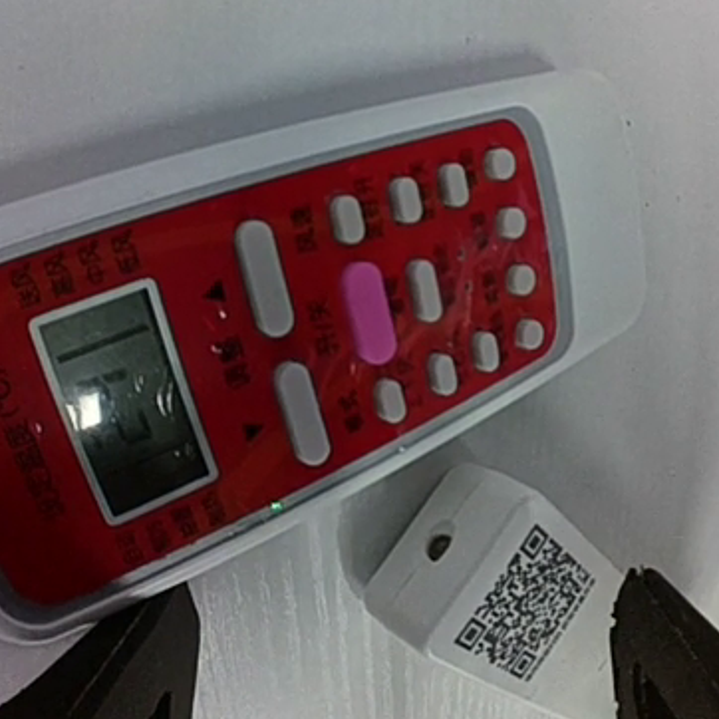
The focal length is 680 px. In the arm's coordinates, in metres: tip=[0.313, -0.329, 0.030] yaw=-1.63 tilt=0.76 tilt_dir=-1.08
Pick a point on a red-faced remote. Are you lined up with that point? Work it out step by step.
Red-faced remote: at (245, 338)
Going straight down, the gripper lands at: (321, 561)
Error right in the image ≈ -0.020 m
Error up in the image ≈ 0.045 m
Image right, in the arm's axes = (cos(yaw), sin(yaw)) = (cos(-1.63), sin(-1.63)) = (-0.059, -0.998)
Image up, in the arm's axes = (-sin(yaw), cos(yaw)) = (0.998, -0.059)
Move = error right × image right + error up × image up = -0.020 × (-0.059, -0.998) + 0.045 × (0.998, -0.059) = (0.046, 0.017) m
Target = tip + move = (0.313, -0.329) + (0.046, 0.017) = (0.359, -0.312) m
Distance to move = √(0.046² + 0.017²) = 0.049 m
Lined up (within 0.02 m)? 0.049 ≥ 0.02, so no
